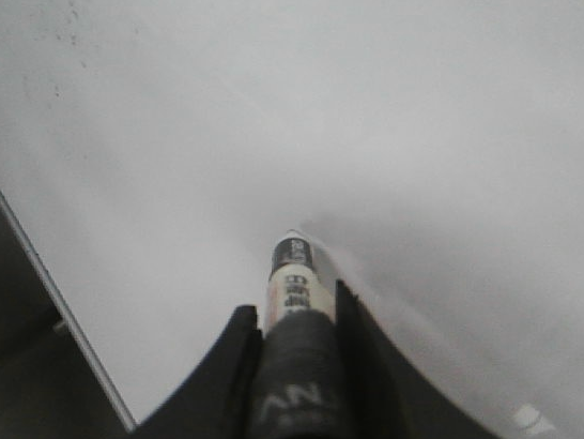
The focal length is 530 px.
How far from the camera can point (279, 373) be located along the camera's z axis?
84 mm

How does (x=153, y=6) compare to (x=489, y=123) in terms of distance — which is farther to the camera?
(x=153, y=6)

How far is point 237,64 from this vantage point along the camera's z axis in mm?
225

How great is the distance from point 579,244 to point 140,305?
28.0 cm

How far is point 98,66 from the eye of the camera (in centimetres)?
31.5

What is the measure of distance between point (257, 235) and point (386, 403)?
0.174 meters

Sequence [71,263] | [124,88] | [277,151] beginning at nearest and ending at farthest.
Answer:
[277,151]
[124,88]
[71,263]

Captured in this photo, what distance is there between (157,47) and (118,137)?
0.076 m

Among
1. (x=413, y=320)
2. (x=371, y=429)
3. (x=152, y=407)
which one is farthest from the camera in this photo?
(x=152, y=407)

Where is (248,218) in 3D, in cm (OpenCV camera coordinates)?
(-2.0, 0.0, 24.8)

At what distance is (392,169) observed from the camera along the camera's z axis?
18.3 cm

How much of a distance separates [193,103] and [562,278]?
0.587ft

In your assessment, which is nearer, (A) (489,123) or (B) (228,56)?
(A) (489,123)

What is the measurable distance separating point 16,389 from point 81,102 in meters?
1.054

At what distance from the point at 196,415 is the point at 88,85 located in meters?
0.304

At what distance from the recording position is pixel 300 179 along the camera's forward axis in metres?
0.217

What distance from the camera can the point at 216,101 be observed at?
24.3cm

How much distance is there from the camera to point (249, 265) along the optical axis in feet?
0.839

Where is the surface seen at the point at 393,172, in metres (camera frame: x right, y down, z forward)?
(0.035, -0.016, 0.183)

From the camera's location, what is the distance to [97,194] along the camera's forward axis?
0.363 metres

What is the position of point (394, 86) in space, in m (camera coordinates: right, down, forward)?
(0.034, -0.044, 0.174)

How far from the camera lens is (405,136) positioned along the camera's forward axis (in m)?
0.176

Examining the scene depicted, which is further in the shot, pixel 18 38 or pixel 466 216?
pixel 18 38
